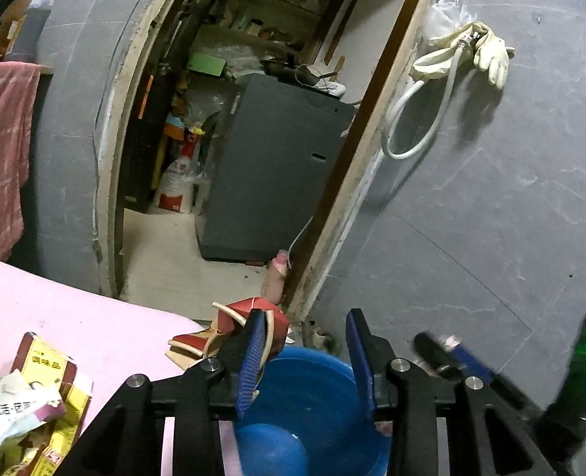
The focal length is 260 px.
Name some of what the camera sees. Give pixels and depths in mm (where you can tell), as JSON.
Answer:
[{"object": "grey wall", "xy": [511, 219], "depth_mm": 419}, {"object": "yellow box", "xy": [46, 367]}, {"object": "doorway", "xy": [227, 135], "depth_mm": 950}, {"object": "blue plastic basin", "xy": [302, 440], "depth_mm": 455}, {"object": "dark grey cabinet", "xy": [277, 169], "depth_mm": 1058}, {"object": "white crumpled wrapper", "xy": [13, 411]}]

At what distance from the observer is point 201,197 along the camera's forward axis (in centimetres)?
128.7

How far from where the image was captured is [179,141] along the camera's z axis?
1.368 metres

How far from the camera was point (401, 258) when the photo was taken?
71.5 centimetres

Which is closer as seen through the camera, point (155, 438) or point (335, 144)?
point (155, 438)

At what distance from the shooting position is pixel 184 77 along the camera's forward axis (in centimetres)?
123.6

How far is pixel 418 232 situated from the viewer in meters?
0.674

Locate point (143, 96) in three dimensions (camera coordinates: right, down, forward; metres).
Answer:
(-0.423, -0.402, 0.553)

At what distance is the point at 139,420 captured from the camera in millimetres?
53

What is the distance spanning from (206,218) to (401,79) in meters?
0.914

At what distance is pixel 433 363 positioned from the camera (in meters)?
0.142

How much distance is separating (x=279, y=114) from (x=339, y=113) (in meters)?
0.274

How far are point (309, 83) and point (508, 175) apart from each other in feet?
3.164

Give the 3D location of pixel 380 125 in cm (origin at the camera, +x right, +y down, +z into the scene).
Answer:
(25.8, -34.2, 68.9)

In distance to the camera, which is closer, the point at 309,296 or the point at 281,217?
the point at 309,296

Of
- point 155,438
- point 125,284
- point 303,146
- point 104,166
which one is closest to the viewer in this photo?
point 155,438

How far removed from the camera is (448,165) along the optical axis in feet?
1.961

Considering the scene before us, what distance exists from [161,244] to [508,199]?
1358mm
